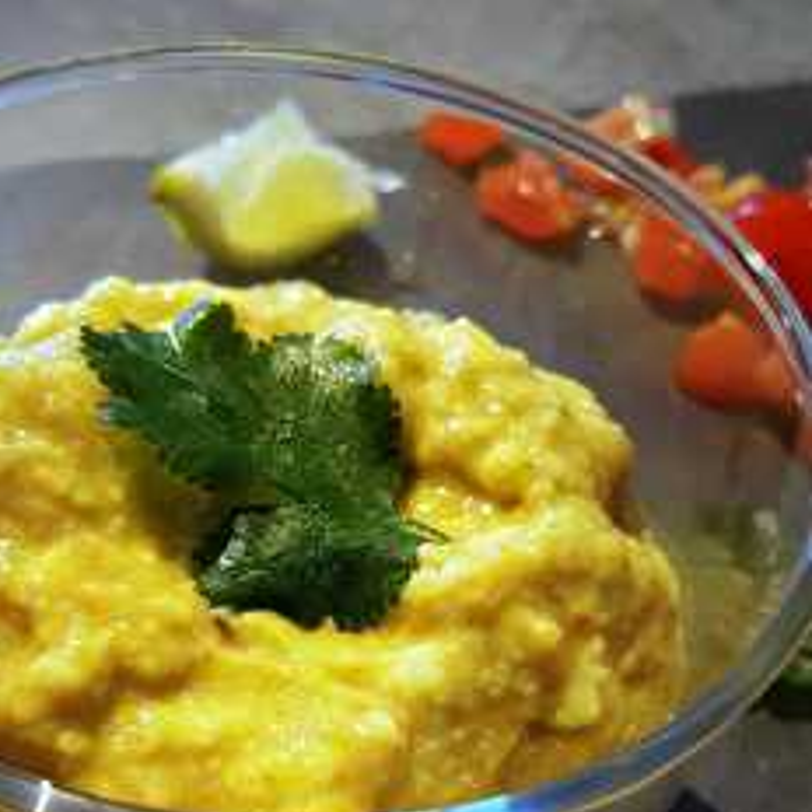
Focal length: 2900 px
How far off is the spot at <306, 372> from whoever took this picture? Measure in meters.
Its depth is about 0.272 m.
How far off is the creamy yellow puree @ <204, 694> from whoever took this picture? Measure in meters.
Its depth is about 0.251 m.
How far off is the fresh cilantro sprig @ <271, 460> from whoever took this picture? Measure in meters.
Its depth is about 0.268 m.
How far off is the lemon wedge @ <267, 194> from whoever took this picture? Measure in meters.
Its depth is about 0.352 m.
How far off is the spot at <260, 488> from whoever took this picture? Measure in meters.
Its depth is about 0.267 m.
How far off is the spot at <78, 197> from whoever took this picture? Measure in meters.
Its depth is about 0.355 m.
